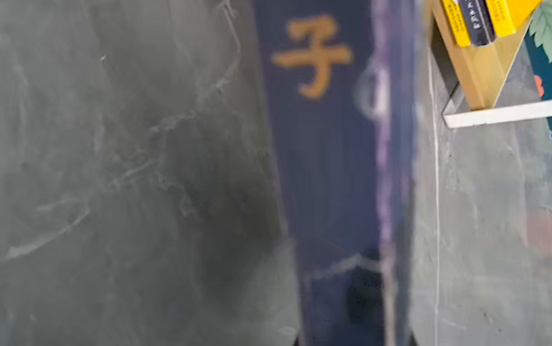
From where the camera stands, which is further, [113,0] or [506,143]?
[506,143]

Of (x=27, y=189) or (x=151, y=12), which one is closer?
(x=27, y=189)

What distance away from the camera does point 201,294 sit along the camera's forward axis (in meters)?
0.213

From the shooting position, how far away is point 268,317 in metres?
0.237

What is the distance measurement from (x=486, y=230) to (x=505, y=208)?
0.048m

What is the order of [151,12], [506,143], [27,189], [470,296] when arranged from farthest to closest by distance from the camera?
[506,143] > [470,296] > [151,12] > [27,189]

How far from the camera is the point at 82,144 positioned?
0.180m

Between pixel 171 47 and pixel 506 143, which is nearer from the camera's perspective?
pixel 171 47

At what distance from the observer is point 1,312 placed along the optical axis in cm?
16.7

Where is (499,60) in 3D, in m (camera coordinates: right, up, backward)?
(0.188, 0.087, -0.353)

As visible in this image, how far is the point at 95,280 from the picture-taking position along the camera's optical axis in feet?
0.608

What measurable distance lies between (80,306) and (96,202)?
0.108ft

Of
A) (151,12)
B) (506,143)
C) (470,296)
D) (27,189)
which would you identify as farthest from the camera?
(506,143)

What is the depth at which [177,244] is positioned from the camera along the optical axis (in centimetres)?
20.6

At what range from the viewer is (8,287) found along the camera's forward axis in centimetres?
16.8

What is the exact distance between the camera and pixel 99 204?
0.185 m

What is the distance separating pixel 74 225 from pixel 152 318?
0.153 ft

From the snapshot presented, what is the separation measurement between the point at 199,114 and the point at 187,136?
1.1 cm

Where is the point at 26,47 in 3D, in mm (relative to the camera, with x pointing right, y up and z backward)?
(-83, 41, -166)

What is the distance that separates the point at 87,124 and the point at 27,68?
0.026 metres

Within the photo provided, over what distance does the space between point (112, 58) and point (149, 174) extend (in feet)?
0.147

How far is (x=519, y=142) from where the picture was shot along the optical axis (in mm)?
470

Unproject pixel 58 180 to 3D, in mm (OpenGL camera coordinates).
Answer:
(-73, -1, -176)
